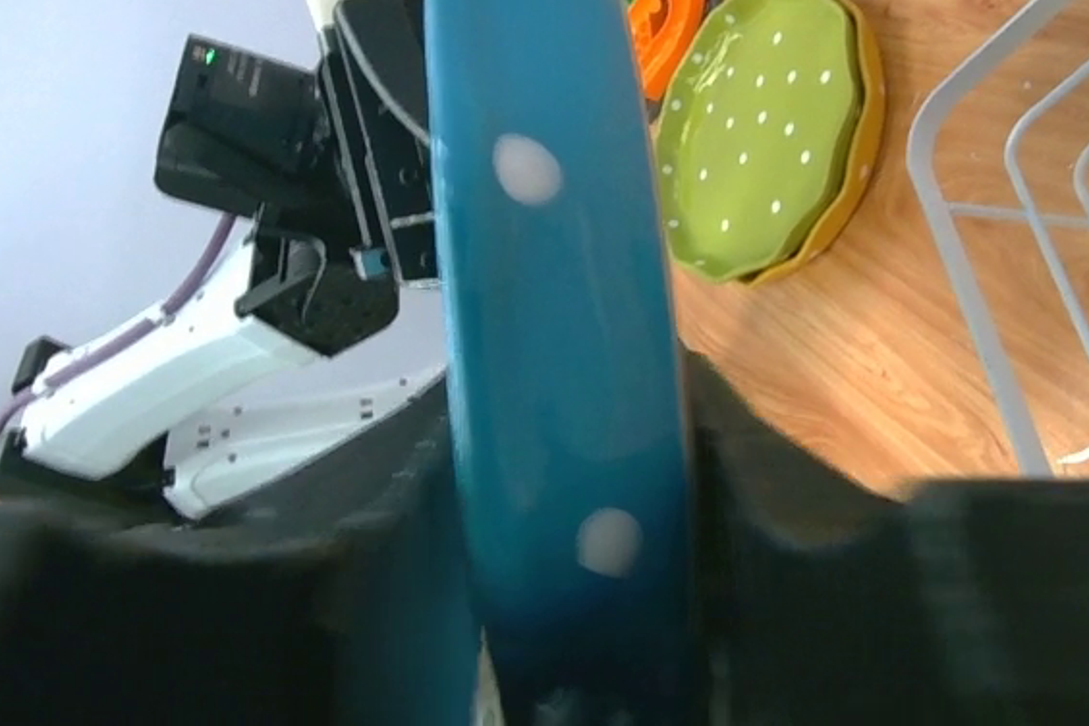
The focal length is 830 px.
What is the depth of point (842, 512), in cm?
7.4
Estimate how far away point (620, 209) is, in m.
0.086
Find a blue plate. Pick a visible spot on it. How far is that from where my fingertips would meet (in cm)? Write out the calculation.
Where the fingertips would meet: at (589, 358), depth ≈ 14.9 cm
Blue plate: at (566, 387), depth ≈ 8.2 cm
Ahead = object depth - fingertip depth = 8.2 - 14.9 = -6.7 cm
Right of the fingertips ≈ 0.0 cm
Down from the fingertips ≈ -0.5 cm
Straight-line distance = √(ahead² + right² + down²) = √((-6.7)² + 0.0² + (-0.5)²) = 6.7 cm
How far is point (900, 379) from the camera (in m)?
0.416
